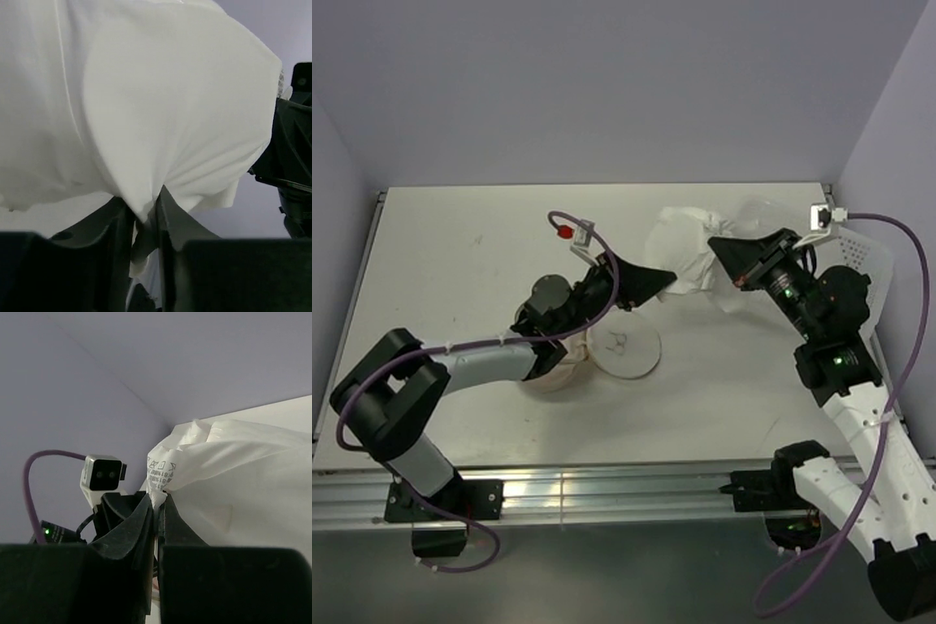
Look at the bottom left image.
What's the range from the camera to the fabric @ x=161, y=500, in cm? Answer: 12.7
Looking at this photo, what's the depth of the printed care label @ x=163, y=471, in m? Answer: 0.146
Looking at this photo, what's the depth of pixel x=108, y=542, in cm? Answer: 7.9
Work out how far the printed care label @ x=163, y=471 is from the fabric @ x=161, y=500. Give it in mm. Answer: 24
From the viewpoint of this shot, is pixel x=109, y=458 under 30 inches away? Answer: yes
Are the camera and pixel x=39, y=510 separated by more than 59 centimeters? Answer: yes
